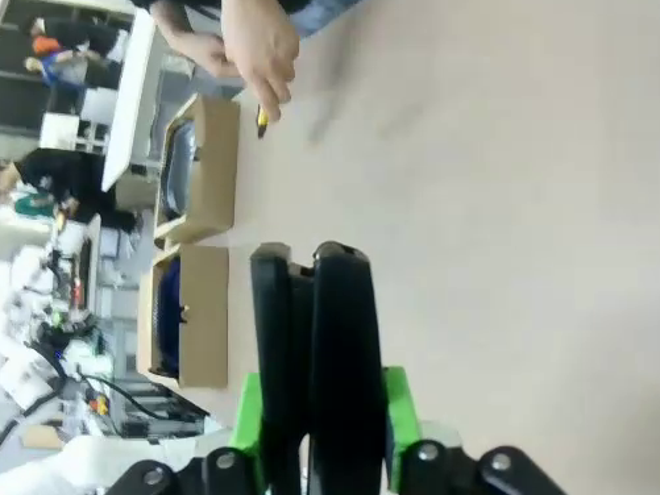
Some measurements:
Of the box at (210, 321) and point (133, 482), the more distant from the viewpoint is the box at (210, 321).
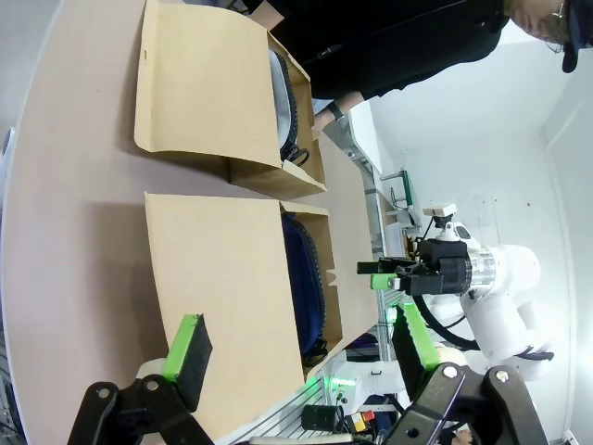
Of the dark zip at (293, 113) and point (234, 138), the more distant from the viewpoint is the dark zip at (293, 113).
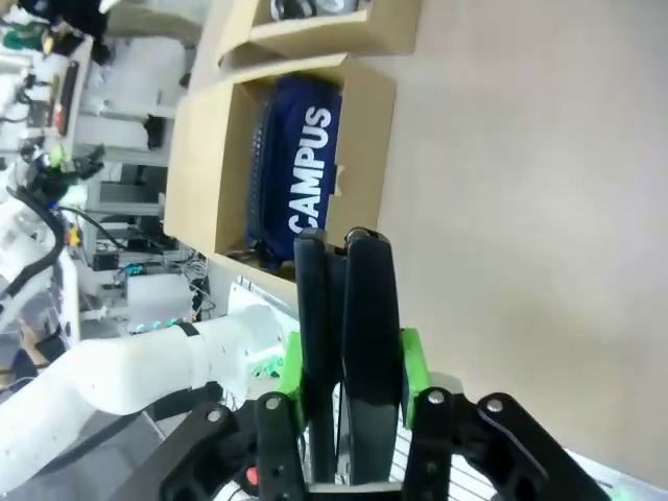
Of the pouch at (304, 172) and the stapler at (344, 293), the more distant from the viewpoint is the pouch.
